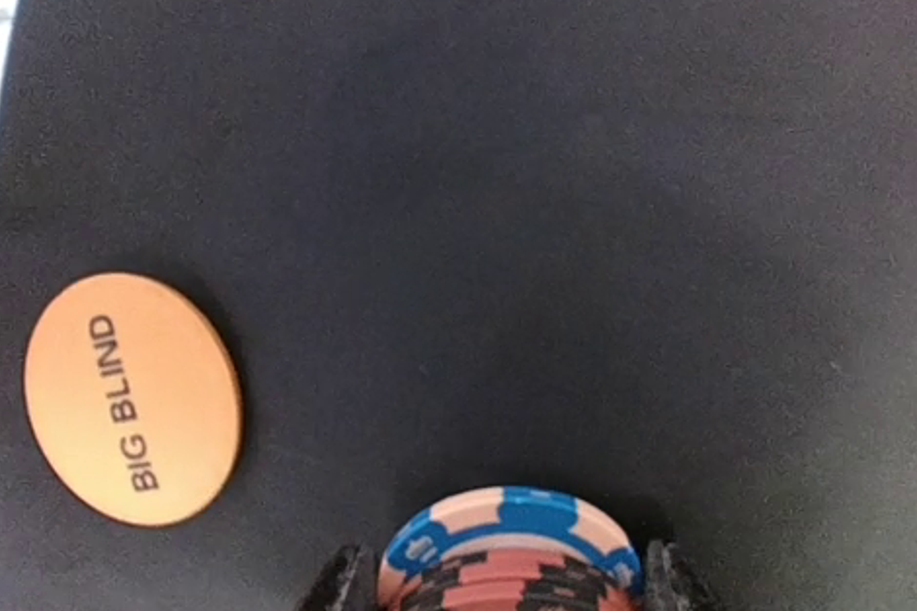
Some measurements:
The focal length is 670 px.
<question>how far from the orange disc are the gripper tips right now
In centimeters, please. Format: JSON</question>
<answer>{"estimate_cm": 7.5}</answer>
